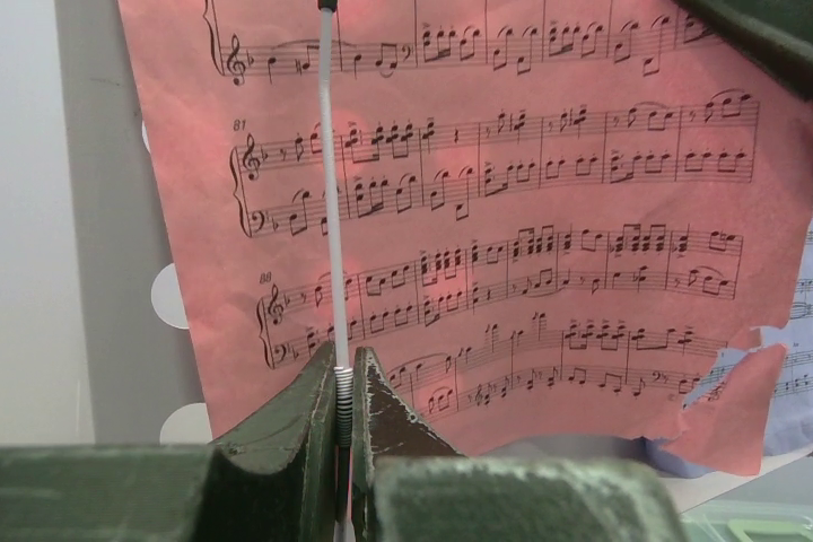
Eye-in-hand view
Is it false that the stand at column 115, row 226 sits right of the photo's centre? yes
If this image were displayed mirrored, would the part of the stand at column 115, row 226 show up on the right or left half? right
